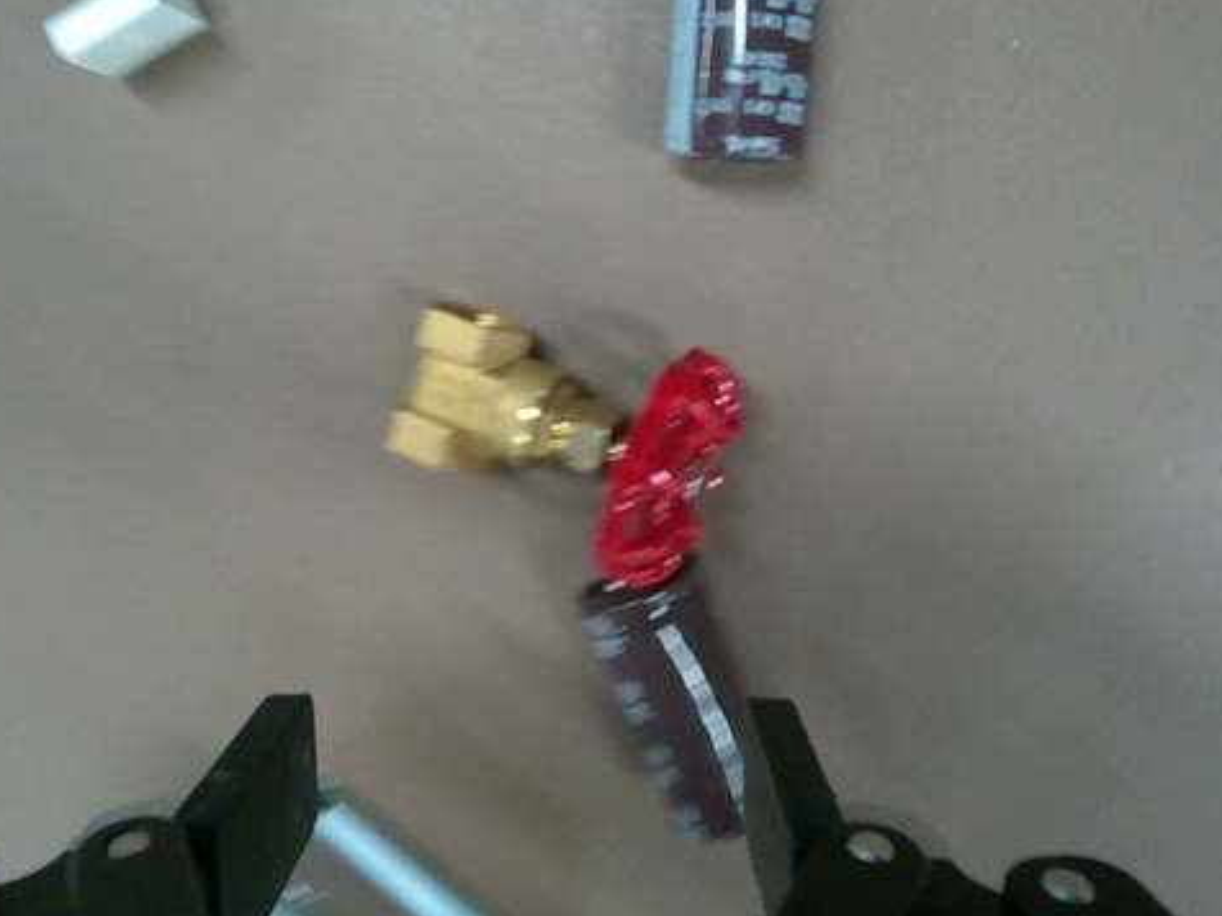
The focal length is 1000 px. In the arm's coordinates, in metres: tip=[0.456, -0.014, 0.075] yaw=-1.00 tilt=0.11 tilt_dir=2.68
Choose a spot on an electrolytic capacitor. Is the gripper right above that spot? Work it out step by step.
Electrolytic capacitor: pixel (659, 641)
Where the gripper would land: (579, 600)
Gap right in the image: about 0.021 m
Gap up in the image: about 0.000 m
Image right, in the arm's axes = (cos(yaw), sin(yaw)) = (cos(-1.00), sin(-1.00)) = (0.540, -0.841)
Image up, in the arm's axes = (-sin(yaw), cos(yaw)) = (0.841, 0.540)
Move = gap right * image right + gap up * image up = 0.021 * (0.540, -0.841) + 0.000 * (0.841, 0.540) = (0.011, -0.018) m
Goal = tip + move = (0.456, -0.014) + (0.011, -0.018) = (0.467, -0.032) m
Distance to move = sqrt(0.011^2 + (-0.018)^2) = 0.021 m
Lined up (within 0.02 m)? 0.021 >= 0.02, so no
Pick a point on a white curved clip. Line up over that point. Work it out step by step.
White curved clip: pixel (145, 14)
Where the gripper would land: (579, 600)
Gap right in the image: about -0.088 m
Gap up in the image: about 0.137 m
Image right, in the arm's axes = (cos(yaw), sin(yaw)) = (cos(-1.00), sin(-1.00)) = (0.540, -0.841)
Image up, in the arm's axes = (-sin(yaw), cos(yaw)) = (0.841, 0.540)
Move = gap right * image right + gap up * image up = -0.088 * (0.540, -0.841) + 0.137 * (0.841, 0.540) = (0.068, 0.148) m
Goal = tip + move = (0.456, -0.014) + (0.068, 0.148) = (0.524, 0.134) m
Distance to move = sqrt(0.068^2 + 0.148^2) = 0.163 m
Lined up already (within 0.02 m)? 0.163 >= 0.02, so no
